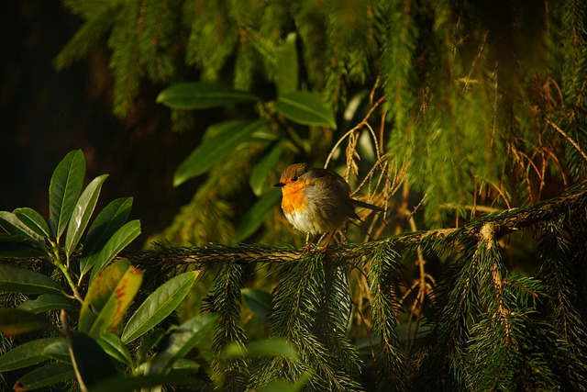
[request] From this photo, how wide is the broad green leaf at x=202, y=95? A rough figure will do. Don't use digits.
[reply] three centimetres
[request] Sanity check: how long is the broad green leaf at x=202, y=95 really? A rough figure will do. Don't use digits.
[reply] thirteen centimetres
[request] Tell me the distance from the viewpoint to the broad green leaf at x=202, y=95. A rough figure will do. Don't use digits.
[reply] one hundred eighteen centimetres
